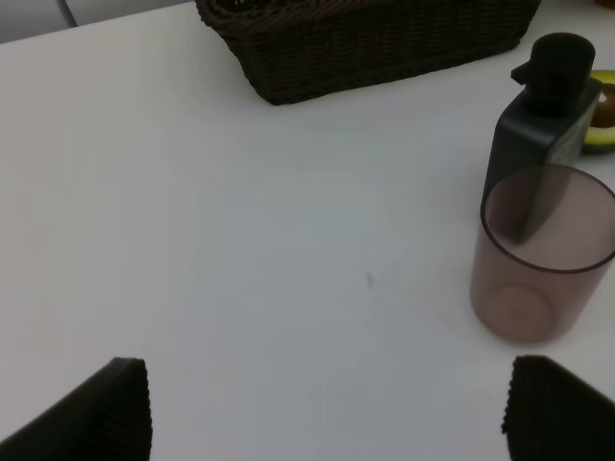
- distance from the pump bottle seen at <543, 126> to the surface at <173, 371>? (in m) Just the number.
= 0.267
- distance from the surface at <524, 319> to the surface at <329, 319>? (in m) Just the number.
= 0.119
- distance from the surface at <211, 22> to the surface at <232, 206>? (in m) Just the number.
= 0.135
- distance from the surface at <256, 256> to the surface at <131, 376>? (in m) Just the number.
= 0.313
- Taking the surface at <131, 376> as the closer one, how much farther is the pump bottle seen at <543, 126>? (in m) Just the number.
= 0.237
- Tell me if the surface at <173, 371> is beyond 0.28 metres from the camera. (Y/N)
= Y.
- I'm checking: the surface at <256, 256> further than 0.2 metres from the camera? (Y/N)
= Y.
